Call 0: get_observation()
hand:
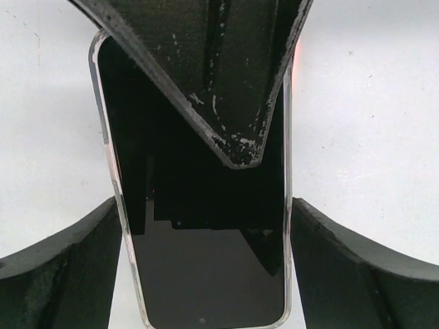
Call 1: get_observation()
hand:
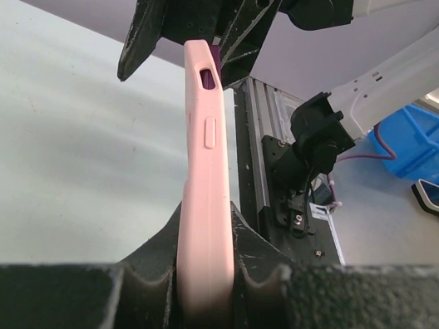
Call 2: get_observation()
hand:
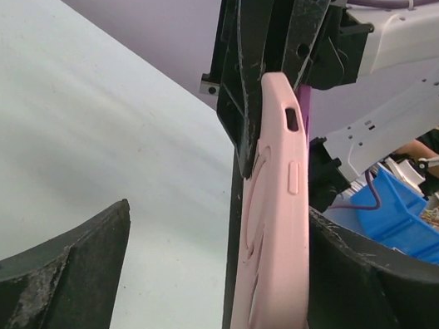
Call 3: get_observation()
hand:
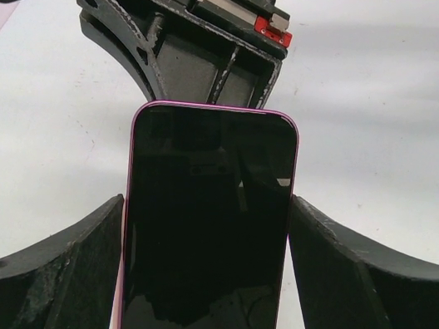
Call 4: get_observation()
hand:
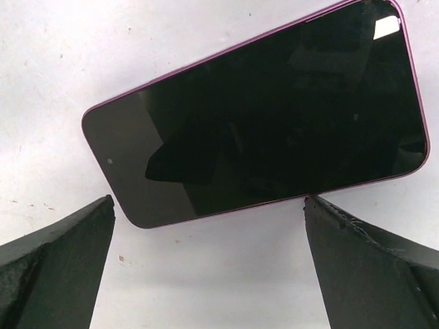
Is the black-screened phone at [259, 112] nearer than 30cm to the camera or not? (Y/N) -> Y
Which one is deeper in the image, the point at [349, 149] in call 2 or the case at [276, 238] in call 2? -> The point at [349, 149] in call 2 lies farther out.
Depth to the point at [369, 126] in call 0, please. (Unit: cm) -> Somewhere near 26.1cm.
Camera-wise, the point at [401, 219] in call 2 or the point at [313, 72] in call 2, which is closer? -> It looks like the point at [313, 72] in call 2 is nearer.
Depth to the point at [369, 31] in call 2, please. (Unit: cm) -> 30.3cm from the camera.
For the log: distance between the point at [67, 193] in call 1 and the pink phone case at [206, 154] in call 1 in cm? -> Looks like 30.9cm.
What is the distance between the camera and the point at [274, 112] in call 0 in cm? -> Somewhere near 13.0cm.
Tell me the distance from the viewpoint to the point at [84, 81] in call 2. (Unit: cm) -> Close to 47.8cm.
